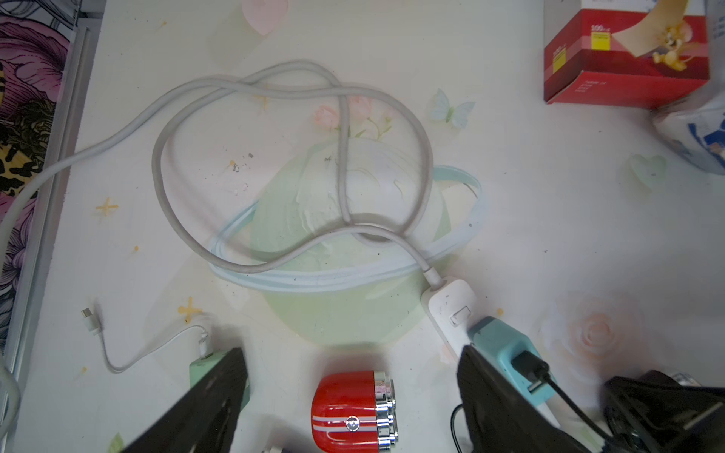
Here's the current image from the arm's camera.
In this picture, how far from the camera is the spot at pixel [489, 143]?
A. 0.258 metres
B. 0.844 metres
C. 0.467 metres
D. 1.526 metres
A.
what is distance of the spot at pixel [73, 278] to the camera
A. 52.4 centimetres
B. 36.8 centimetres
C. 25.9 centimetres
C.
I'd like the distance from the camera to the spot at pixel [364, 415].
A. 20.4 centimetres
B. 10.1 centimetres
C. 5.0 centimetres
A.
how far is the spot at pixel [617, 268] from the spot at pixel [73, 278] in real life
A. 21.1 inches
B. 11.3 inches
A.
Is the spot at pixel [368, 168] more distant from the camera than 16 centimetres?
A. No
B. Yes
B.
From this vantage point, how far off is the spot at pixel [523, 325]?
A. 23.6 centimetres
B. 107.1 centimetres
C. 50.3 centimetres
A.
